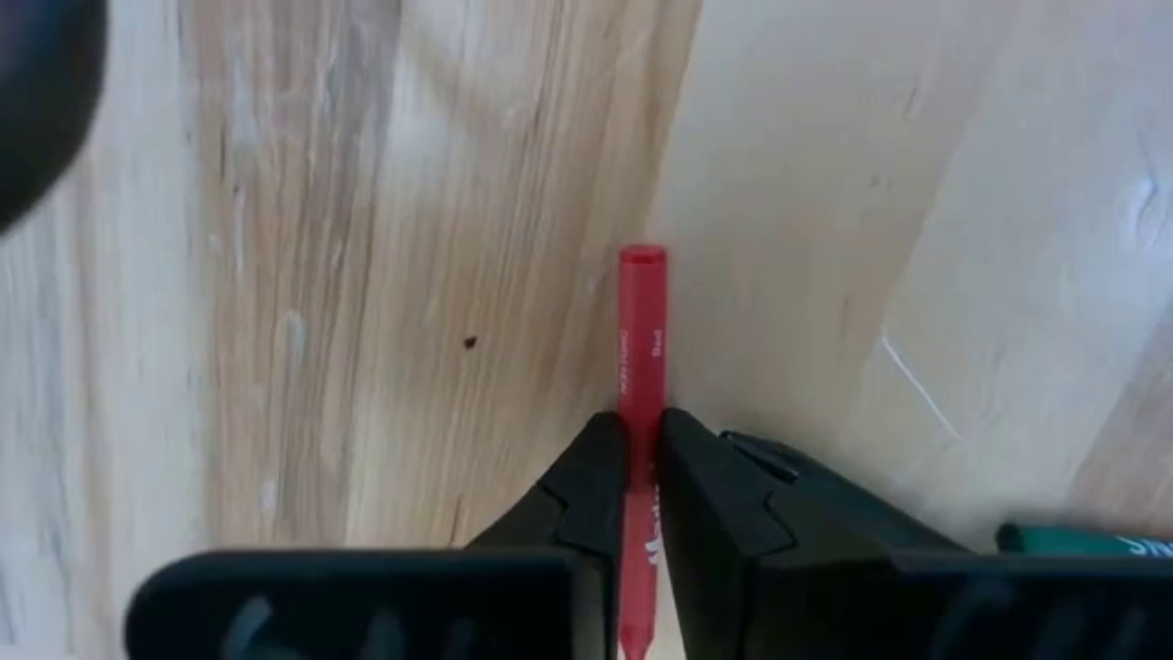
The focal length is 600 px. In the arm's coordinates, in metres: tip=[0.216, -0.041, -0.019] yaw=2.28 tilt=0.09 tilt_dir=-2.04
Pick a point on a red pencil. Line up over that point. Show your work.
Red pencil: at (642, 330)
Going straight down, the gripper lands at: (645, 439)
Gap right in the picture ≈ -0.002 m
Gap up in the picture ≈ 0.024 m
Picture right, in the arm's axes = (cos(yaw), sin(yaw)) = (cos(2.28), sin(2.28)) = (-0.651, 0.759)
Picture up, in the arm's axes = (-sin(yaw), cos(yaw)) = (-0.759, -0.651)
Move = gap right * picture right + gap up * picture up = -0.002 * (-0.651, 0.759) + 0.024 * (-0.759, -0.651) = (-0.017, -0.017) m
Goal = tip + move = (0.216, -0.041) + (-0.017, -0.017) = (0.199, -0.058) m
Length of the move = sqrt((-0.017)^2 + (-0.017)^2) = 0.024 m
Lined up before the move (within 0.02 m)? 0.024 >= 0.02, so no
